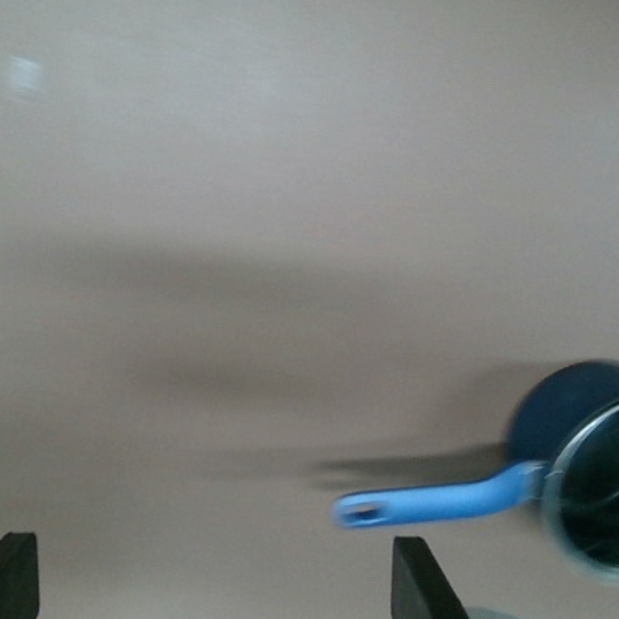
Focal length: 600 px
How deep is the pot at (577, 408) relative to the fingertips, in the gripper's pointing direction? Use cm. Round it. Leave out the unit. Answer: 32
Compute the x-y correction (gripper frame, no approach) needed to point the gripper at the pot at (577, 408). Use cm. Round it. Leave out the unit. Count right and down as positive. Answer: [27, 4]
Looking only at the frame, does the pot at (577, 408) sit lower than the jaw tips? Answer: no
